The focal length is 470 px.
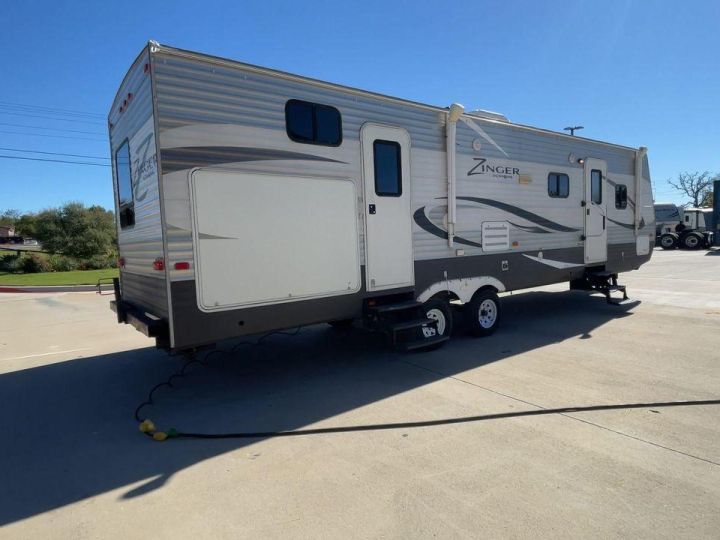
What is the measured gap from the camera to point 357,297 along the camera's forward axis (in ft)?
18.4

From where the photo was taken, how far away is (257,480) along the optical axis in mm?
3396

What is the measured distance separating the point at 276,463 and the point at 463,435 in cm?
151

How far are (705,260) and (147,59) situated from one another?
68.9ft

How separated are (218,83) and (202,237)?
4.90 ft

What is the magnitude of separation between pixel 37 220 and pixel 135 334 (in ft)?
66.7

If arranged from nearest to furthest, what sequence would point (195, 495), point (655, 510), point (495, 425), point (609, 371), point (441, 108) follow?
point (655, 510), point (195, 495), point (495, 425), point (609, 371), point (441, 108)

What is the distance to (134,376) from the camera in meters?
6.03

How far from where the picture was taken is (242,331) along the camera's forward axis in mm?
4819

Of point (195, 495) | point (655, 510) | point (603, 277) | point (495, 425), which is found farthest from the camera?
point (603, 277)

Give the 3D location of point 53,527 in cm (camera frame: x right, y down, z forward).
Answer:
(-185, 156, 300)

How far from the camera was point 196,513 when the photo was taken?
9.98 feet

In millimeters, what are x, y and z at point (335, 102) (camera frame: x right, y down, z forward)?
(-263, -1891, 5378)

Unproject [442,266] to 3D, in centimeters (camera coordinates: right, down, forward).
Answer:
(115, -4, 648)

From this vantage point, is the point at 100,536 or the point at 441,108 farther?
the point at 441,108

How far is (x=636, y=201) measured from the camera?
9.79 m

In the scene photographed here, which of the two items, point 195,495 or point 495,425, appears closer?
point 195,495

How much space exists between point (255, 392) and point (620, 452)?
11.7 feet

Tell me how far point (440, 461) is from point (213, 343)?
8.27 feet

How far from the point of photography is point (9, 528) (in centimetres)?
301

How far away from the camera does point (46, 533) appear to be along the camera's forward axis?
294cm

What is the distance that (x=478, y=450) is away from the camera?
363 centimetres

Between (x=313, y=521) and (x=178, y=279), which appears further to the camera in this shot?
(x=178, y=279)
